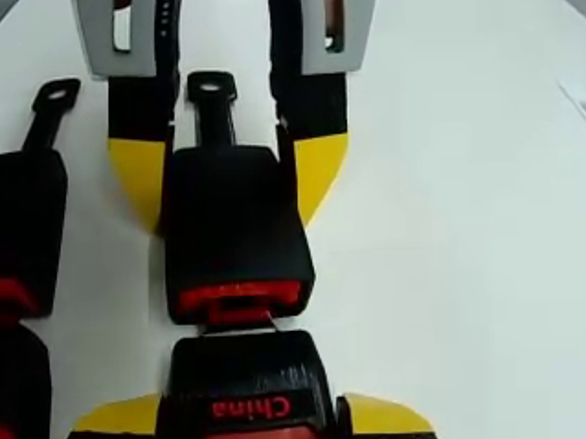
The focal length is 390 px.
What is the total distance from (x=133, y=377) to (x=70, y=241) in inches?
2.71

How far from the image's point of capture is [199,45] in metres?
0.267

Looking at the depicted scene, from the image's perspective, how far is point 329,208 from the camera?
0.194 meters

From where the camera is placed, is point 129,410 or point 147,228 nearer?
point 129,410

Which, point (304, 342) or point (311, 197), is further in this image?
point (311, 197)

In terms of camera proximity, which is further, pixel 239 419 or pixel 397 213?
pixel 397 213

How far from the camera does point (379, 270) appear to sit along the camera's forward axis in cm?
17.7

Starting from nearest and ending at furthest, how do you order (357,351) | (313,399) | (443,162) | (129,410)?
(129,410) → (313,399) → (357,351) → (443,162)

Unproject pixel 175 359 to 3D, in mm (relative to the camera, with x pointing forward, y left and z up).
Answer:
(116, 37, -45)

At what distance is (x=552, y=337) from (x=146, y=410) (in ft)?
0.665

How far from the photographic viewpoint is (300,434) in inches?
4.04

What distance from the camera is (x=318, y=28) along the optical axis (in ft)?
0.384

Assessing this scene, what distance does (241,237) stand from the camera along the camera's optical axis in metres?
0.135

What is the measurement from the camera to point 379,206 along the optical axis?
0.662 ft

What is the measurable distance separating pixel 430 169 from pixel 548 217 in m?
0.100

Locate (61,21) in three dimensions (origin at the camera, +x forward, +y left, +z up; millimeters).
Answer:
(272, 198, 183)

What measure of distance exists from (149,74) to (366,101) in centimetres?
17.9

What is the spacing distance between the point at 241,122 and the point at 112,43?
116 mm

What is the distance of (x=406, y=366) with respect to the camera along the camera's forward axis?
0.151 meters

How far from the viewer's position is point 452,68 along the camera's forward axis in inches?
12.87

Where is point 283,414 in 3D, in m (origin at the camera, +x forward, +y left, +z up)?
(0.105, 0.001, -0.057)

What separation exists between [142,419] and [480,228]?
0.198 meters

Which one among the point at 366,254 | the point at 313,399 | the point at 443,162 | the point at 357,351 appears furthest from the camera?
the point at 443,162
